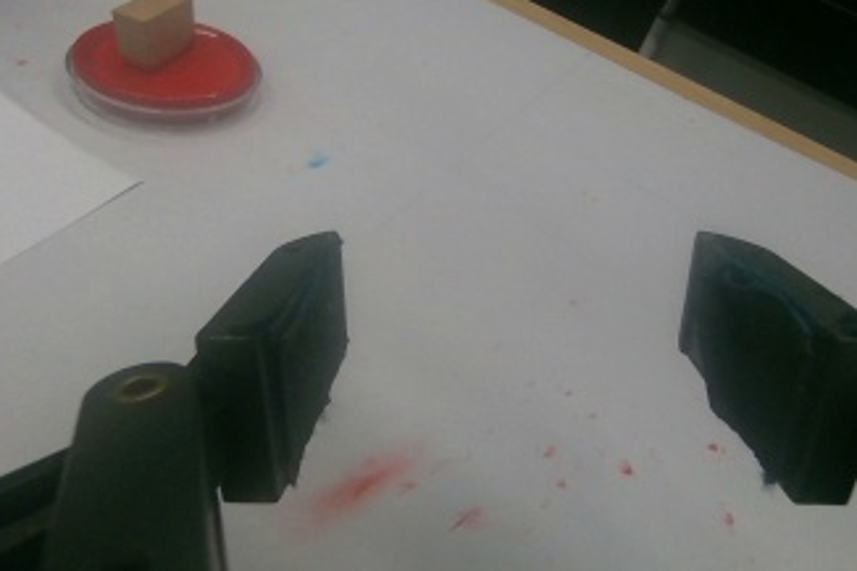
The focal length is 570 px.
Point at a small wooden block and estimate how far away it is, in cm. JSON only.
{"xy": [156, 24], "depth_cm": 24.0}
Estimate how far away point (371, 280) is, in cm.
22.0
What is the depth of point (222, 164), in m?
0.243
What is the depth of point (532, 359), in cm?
21.3
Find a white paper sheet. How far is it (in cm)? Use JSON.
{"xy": [9, 182], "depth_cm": 20.5}
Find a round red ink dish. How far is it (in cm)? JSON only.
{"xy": [201, 88], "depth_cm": 25.3}
